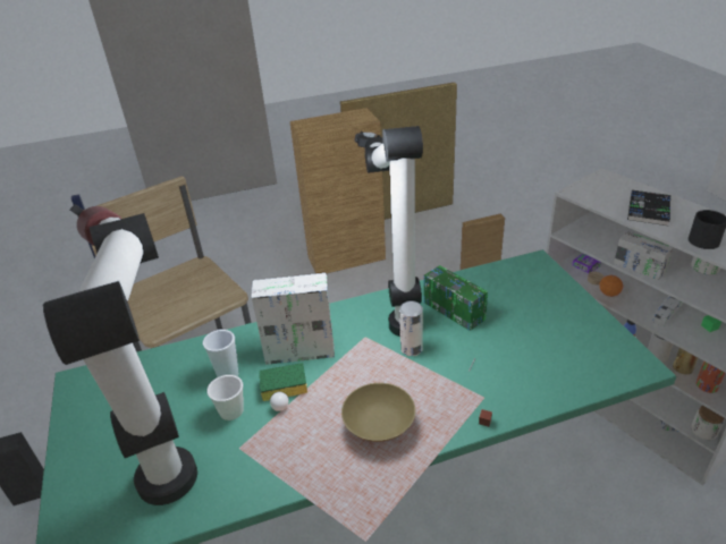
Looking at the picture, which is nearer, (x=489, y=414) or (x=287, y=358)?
(x=489, y=414)

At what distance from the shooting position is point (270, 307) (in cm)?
135.7

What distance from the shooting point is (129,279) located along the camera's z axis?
95.3cm

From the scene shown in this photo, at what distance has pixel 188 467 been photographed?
1.192 m

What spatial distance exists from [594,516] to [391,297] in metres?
1.248

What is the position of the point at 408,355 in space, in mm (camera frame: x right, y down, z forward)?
(111, 201, 1447)

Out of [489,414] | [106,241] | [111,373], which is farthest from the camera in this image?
[489,414]

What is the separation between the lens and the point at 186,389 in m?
1.410

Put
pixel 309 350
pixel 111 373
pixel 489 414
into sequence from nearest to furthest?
pixel 111 373
pixel 489 414
pixel 309 350

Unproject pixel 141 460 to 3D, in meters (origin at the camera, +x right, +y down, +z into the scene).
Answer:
(-0.411, 0.351, 1.128)

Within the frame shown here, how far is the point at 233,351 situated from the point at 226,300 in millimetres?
1082

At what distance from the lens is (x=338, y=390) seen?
1378 millimetres

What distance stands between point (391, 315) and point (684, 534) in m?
1.355

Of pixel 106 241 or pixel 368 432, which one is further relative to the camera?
pixel 368 432

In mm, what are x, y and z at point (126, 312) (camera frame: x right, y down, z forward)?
(-314, 54, 808)

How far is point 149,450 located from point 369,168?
82.3cm

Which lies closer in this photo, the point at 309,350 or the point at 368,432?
the point at 368,432

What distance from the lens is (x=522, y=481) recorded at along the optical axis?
7.231 ft

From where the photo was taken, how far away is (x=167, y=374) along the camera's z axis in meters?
1.453

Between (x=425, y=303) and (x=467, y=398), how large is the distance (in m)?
0.341

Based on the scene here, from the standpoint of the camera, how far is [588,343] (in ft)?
4.760

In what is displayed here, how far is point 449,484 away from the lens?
221.2cm

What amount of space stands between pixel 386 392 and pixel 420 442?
0.137 metres
